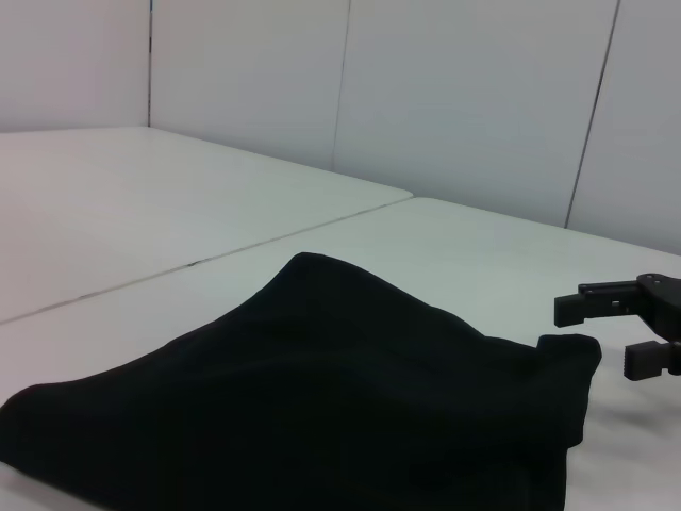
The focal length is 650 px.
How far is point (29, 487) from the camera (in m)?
0.284
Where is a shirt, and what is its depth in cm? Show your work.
Location: (320, 405)
Edges: (67, 381), (591, 381)
Size in the image = 591 − 67 = 524 px
Real size ≈ 30.3 cm
Depth = focal length × real size ÷ size in the image = 650 × 30.3 ÷ 524 = 37.6 cm
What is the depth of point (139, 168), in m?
0.868
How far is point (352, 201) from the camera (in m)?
0.852
